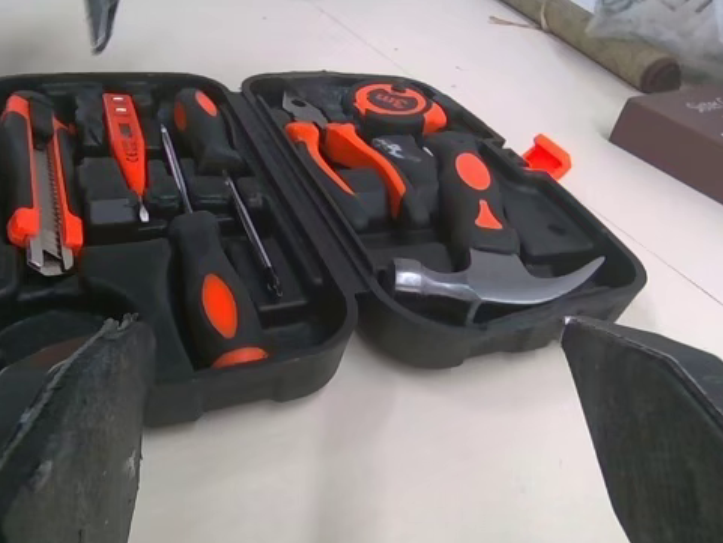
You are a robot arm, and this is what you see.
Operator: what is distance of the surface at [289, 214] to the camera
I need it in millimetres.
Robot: The camera sees the surface at [289, 214] at a depth of 270 mm.
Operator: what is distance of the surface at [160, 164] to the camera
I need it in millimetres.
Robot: The camera sees the surface at [160, 164] at a depth of 292 mm.
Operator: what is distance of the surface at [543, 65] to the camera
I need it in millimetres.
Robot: The camera sees the surface at [543, 65] at a depth of 611 mm.
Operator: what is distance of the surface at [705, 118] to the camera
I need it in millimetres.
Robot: The camera sees the surface at [705, 118] at a depth of 459 mm.
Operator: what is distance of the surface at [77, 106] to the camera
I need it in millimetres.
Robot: The camera sees the surface at [77, 106] at a depth of 320 mm.
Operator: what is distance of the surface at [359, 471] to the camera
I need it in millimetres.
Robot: The camera sees the surface at [359, 471] at a depth of 198 mm.
